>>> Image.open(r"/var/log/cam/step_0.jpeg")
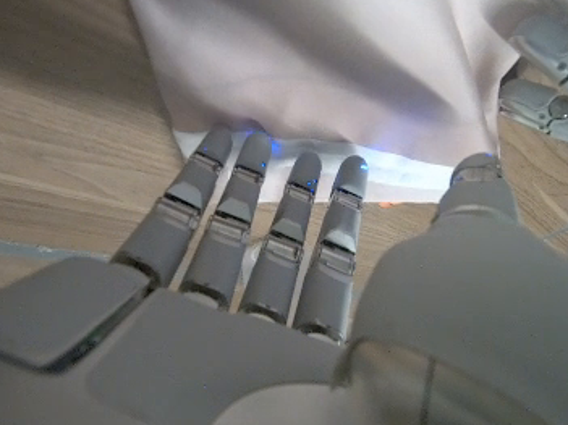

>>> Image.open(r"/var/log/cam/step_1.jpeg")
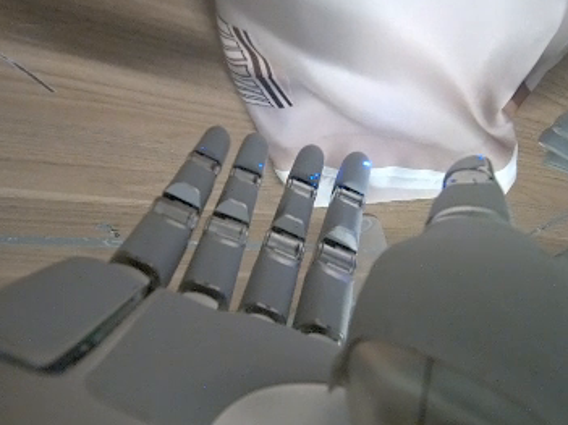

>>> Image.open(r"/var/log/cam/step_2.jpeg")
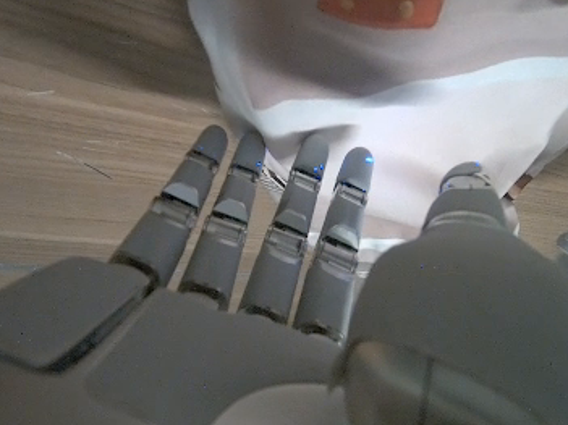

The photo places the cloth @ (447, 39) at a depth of 126 millimeters.
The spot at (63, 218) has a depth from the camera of 298 millimeters.
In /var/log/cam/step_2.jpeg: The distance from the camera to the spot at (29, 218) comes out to 295 millimeters.
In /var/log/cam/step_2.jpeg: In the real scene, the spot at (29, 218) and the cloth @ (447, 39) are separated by 317 millimeters, point to point.
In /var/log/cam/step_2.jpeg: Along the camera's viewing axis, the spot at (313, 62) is 133 millimeters out.
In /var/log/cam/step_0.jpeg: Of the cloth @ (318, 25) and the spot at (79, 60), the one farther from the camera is the spot at (79, 60).
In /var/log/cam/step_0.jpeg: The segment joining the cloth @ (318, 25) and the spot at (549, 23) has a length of 91 millimeters.
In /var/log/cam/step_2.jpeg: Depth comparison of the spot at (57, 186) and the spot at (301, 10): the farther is the spot at (57, 186).
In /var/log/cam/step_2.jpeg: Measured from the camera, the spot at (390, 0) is 118 millimeters away.
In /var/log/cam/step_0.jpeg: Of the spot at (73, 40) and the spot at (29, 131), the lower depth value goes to the spot at (73, 40).
